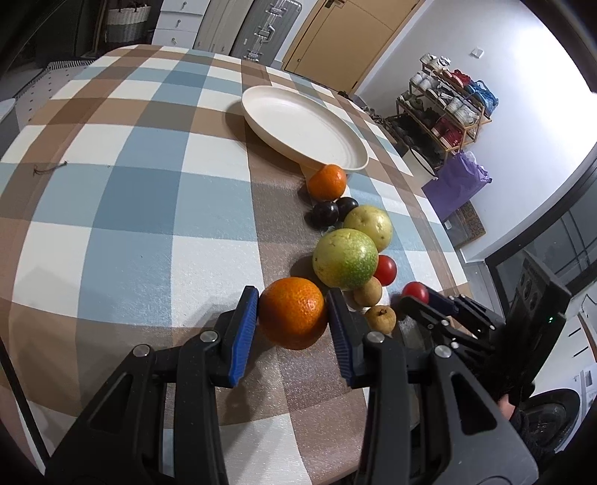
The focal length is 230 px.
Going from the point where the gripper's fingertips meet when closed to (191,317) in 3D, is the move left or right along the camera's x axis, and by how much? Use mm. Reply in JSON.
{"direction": "left", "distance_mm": 68}

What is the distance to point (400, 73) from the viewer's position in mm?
2137

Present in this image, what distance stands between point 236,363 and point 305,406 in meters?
0.112

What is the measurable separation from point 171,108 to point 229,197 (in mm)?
172

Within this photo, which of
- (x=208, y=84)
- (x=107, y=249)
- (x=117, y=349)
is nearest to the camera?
(x=117, y=349)

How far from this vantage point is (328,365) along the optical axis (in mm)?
164

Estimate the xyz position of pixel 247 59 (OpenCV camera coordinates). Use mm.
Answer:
(-392, -1524, 1556)

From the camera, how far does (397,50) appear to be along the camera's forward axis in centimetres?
212.8

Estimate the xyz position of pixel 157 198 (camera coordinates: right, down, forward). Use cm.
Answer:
(-11.7, -3.1, 17.4)

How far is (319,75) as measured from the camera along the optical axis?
2.502m

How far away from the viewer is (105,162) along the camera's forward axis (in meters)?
0.162

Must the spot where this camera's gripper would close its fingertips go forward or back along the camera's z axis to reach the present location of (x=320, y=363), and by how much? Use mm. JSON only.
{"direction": "forward", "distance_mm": 32}

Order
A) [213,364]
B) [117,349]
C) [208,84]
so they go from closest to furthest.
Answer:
1. [213,364]
2. [117,349]
3. [208,84]

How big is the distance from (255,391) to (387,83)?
10.798ft

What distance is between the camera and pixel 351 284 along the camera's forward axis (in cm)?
17.9

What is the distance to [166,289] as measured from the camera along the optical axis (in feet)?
0.462

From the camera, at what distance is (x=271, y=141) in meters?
0.257

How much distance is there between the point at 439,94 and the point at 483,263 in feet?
5.568

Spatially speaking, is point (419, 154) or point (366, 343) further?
point (419, 154)

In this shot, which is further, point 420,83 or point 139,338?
point 420,83

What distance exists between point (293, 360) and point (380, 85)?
3.314m

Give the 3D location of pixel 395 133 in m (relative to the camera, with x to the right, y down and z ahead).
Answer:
(0.910, -0.888, 1.745)

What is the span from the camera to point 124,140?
0.185 metres

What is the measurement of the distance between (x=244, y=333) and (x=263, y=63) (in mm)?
2237

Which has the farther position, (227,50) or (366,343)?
(227,50)

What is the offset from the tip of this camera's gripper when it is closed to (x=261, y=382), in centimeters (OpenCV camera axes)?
(-2.1, 6.9, 0.5)

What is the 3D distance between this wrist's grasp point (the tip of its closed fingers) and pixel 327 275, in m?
0.057
